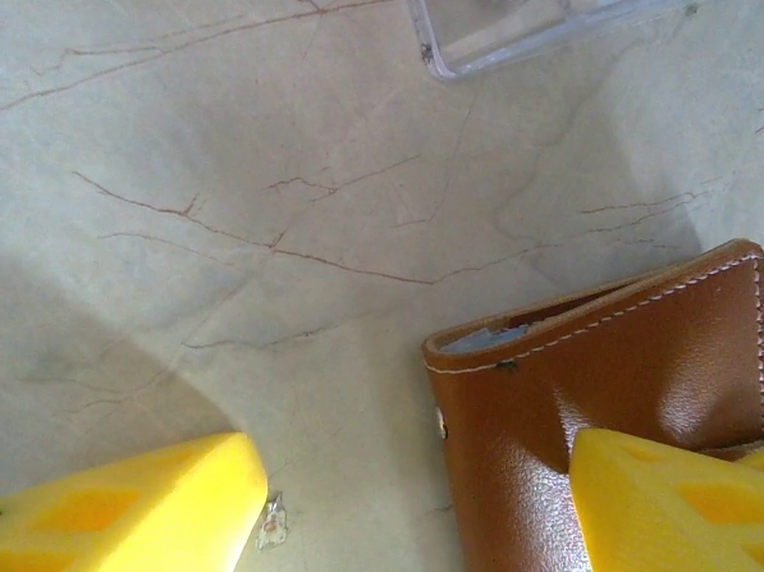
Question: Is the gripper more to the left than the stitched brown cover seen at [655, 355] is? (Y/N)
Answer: Y

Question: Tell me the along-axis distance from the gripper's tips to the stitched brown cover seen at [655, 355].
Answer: 12 millimetres more.

